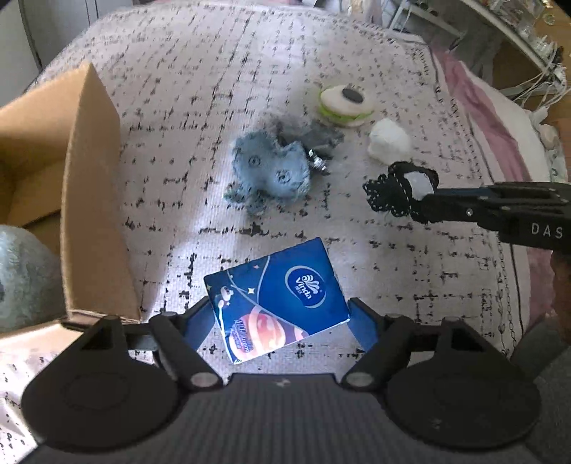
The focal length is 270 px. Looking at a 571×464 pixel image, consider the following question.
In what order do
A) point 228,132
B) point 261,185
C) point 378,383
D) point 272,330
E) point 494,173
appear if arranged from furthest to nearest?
point 494,173 → point 228,132 → point 261,185 → point 272,330 → point 378,383

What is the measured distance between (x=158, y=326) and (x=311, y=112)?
10.02 inches

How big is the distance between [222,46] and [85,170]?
31.4 cm

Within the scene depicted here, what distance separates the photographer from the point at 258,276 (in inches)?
5.46

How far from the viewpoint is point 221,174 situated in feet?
0.712

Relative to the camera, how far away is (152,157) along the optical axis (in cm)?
22.0

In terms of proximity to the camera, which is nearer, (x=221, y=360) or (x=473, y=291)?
(x=221, y=360)

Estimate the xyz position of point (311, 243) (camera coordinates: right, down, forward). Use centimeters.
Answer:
(1.6, 0.3, 14.6)

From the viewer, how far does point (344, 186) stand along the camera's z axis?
0.755 ft

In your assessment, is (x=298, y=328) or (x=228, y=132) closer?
(x=298, y=328)

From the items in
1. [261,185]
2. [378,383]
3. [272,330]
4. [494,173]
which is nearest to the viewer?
[378,383]

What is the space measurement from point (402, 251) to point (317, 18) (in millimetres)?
485

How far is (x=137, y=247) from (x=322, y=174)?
0.169 metres

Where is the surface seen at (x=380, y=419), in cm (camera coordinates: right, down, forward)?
(2.1, 3.9, 4.5)

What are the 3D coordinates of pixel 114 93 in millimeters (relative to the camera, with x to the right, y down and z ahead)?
(-211, -183, 249)

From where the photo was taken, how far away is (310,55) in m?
0.318

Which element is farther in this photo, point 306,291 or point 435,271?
point 435,271

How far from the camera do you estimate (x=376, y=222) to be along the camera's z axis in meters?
0.221

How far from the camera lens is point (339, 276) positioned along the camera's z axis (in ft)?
0.645

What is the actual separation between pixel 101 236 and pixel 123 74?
0.287 meters

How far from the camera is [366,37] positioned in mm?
393

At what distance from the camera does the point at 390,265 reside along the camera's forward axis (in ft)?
0.679

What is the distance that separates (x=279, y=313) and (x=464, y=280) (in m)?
0.204
